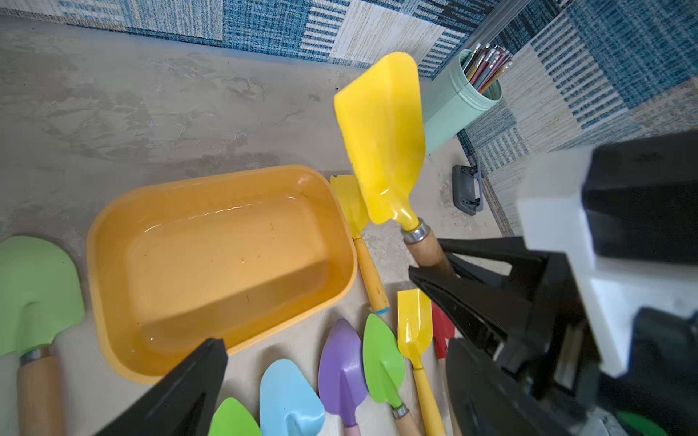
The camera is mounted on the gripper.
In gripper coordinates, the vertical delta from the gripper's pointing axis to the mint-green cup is 5.6 cm up.
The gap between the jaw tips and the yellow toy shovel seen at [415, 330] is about 30.8 cm.
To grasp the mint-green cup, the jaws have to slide right.
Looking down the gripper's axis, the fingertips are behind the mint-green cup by 39.0 cm.
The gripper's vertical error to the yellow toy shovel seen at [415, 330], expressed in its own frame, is 22.0 cm down.
